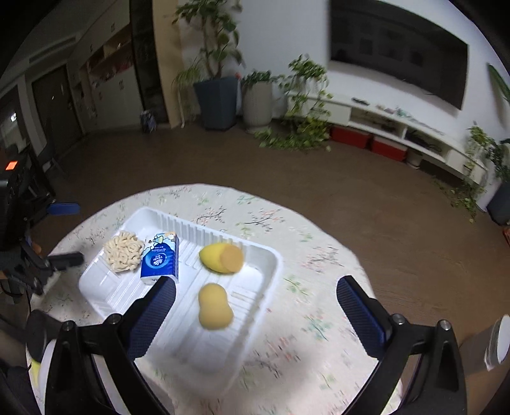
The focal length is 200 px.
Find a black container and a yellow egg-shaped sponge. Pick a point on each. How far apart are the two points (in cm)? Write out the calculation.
Black container: pixel (216, 95), depth ≈ 144.5 cm
Yellow egg-shaped sponge: pixel (223, 258), depth ≈ 23.6 cm
Offset across the image ≈ 119.3 cm
Depth offset = 144.5 − 23.6 = 120.9 cm
Straight-line distance = √(offset across the image² + depth offset²) = √(119.3² + 120.9²) = 169.9 cm
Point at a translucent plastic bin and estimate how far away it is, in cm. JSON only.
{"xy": [204, 359], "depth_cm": 17.9}
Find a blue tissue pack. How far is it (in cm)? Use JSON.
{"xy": [160, 260], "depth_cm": 24.3}
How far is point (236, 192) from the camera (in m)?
0.377
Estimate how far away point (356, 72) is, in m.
1.139
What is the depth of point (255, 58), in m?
1.311
